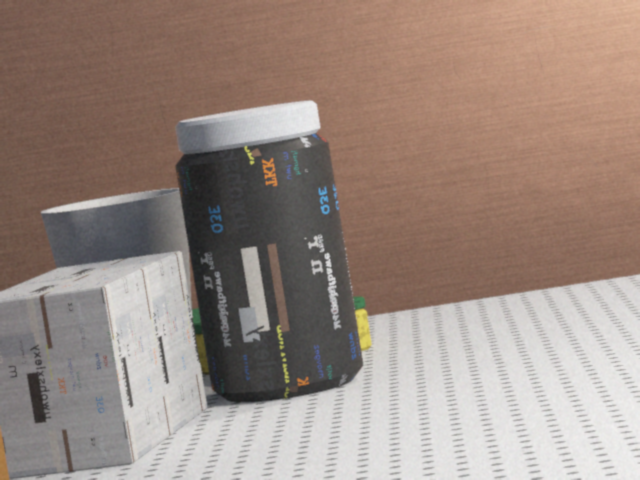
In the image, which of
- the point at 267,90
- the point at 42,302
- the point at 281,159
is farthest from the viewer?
the point at 267,90

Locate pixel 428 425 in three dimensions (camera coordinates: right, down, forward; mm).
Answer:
(44, 76, 989)

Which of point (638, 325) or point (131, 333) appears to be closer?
point (131, 333)

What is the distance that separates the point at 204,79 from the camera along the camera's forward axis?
167.3cm

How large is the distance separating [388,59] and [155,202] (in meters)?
0.52

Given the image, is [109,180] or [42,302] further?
[109,180]

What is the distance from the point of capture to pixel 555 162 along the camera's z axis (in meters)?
1.67

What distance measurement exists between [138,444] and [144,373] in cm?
3.6

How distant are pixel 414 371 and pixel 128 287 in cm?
17.3

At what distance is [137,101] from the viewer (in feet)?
5.50

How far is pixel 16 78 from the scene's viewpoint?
5.500ft

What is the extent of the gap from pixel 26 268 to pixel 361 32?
0.28m

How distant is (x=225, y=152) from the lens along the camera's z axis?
1113 mm

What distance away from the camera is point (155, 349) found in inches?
41.80

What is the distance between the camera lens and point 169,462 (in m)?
1.00

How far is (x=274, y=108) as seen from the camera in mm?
1115

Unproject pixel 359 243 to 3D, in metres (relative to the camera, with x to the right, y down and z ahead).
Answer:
(0.027, 0.002, 1.680)
